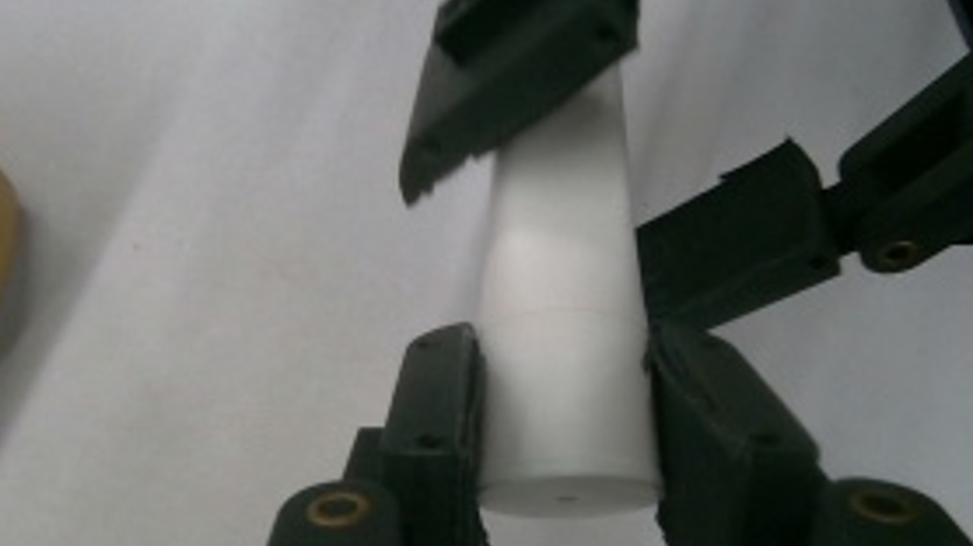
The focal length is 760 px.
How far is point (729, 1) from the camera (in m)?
0.187
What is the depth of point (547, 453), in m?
0.078
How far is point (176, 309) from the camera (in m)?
0.162
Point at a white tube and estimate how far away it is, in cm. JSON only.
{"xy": [561, 316], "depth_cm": 8.4}
